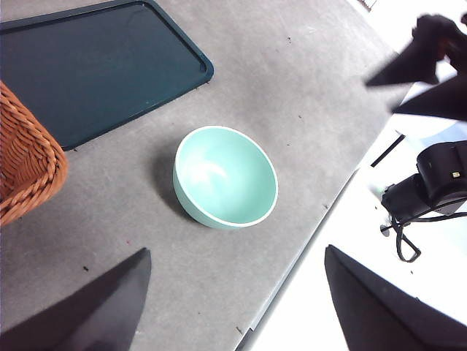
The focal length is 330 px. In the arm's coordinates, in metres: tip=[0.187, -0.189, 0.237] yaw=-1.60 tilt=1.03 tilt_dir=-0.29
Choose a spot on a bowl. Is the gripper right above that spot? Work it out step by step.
Bowl: at (224, 175)
Spot straight below the gripper: (137, 346)
Gap right in the picture ≈ 0.070 m
Gap up in the picture ≈ 0.194 m
Picture right, in the arm's axes = (cos(yaw), sin(yaw)) = (cos(-1.60), sin(-1.60)) = (-0.029, -1.000)
Picture up, in the arm's axes = (-sin(yaw), cos(yaw)) = (1.000, -0.029)
Move = gap right · picture right + gap up · picture up = 0.070 · (-0.029, -1.000) + 0.194 · (1.000, -0.029) = (0.192, -0.076) m
Goal = tip + move = (0.187, -0.189) + (0.192, -0.076) = (0.379, -0.265) m
Length of the move = √(0.192² + (-0.076)²) = 0.206 m
Lined up (within 0.02 m)? 0.206 ≥ 0.02, so no
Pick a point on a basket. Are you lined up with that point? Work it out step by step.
Basket: at (33, 161)
Spot straight below the gripper: (137, 346)
Gap right in the picture ≈ -0.116 m
Gap up in the picture ≈ 0.120 m
Picture right, in the arm's axes = (cos(yaw), sin(yaw)) = (cos(-1.60), sin(-1.60)) = (-0.029, -1.000)
Picture up, in the arm's axes = (-sin(yaw), cos(yaw)) = (1.000, -0.029)
Move = gap right · picture right + gap up · picture up = -0.116 · (-0.029, -1.000) + 0.120 · (1.000, -0.029) = (0.123, 0.113) m
Goal = tip + move = (0.187, -0.189) + (0.123, 0.113) = (0.310, -0.076) m
Length of the move = √(0.123² + 0.113²) = 0.167 m
Lined up (within 0.02 m)? 0.167 ≥ 0.02, so no
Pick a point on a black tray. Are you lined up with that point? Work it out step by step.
Black tray: at (93, 67)
Spot straight below the gripper: (137, 346)
Gap right in the picture ≈ -0.107 m
Gap up in the picture ≈ 0.287 m
Picture right, in the arm's axes = (cos(yaw), sin(yaw)) = (cos(-1.60), sin(-1.60)) = (-0.029, -1.000)
Picture up, in the arm's axes = (-sin(yaw), cos(yaw)) = (1.000, -0.029)
Move = gap right · picture right + gap up · picture up = -0.107 · (-0.029, -1.000) + 0.287 · (1.000, -0.029) = (0.290, 0.099) m
Goal = tip + move = (0.187, -0.189) + (0.290, 0.099) = (0.477, -0.090) m
Length of the move = √(0.290² + 0.099²) = 0.306 m
Lined up (within 0.02 m)? 0.306 ≥ 0.02, so no
